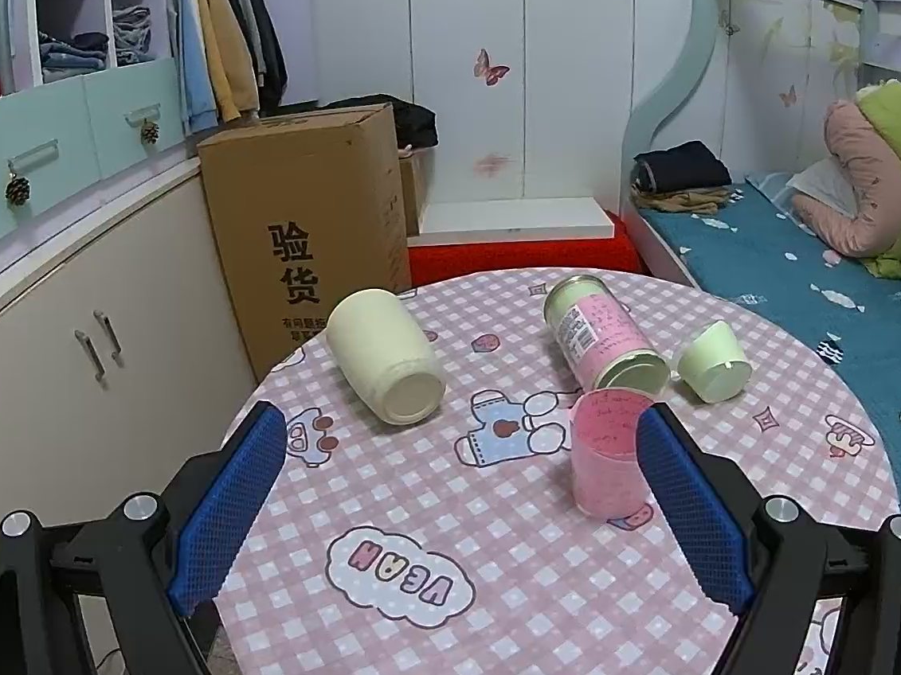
(1) To give the small green cup at <714, 361> more sideways clearance from the cream cup at <385, 356>, which way should the small green cup at <714, 361> be slid in the image, left or right?
Solution: right
(2) If you walked around to the far side and faced the camera, would the pink cup at <609, 457> be on your right or left relative to the cream cup at <385, 356>?
Solution: left
